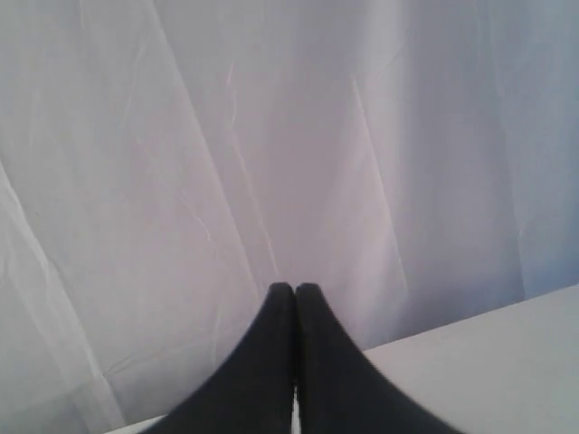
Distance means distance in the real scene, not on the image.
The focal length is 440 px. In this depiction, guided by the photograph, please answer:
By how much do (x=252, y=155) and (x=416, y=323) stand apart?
34.8 centimetres

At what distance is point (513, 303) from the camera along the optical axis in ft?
2.21

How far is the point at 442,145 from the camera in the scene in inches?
22.36

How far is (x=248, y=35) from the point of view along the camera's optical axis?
0.48m

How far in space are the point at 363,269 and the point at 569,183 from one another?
12.28 inches

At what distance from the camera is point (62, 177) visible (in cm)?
49.2

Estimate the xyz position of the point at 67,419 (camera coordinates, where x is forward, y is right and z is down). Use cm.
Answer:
(58.4, -28.6, 28.9)

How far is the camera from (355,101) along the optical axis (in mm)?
528

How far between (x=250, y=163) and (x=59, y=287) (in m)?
0.27

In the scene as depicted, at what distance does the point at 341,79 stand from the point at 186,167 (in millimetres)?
206

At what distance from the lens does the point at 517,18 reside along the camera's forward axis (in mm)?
538

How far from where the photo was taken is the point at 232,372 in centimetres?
7.4

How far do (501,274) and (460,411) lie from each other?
0.754ft

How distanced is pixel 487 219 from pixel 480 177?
0.06 meters

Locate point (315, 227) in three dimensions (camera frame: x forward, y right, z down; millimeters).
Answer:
(566, 35, 39)

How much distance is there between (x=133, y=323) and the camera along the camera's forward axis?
560 mm

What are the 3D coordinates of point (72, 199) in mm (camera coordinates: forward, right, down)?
(501, -240, 3)

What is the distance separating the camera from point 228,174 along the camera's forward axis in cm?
52.4
